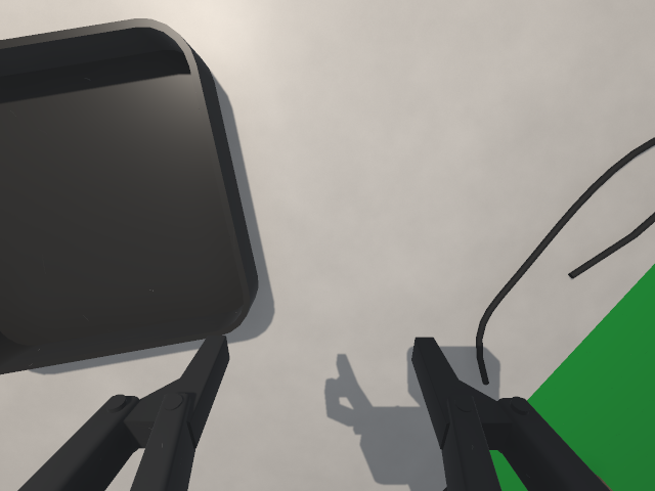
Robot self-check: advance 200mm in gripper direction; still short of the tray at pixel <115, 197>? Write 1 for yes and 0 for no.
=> 0
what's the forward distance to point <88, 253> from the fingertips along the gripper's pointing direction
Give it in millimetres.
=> 135mm
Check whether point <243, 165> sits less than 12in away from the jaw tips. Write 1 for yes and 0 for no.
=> 1
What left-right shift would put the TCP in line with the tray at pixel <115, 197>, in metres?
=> 0.160m to the left
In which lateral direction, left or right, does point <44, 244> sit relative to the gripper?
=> left
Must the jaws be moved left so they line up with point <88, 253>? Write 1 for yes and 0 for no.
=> 1
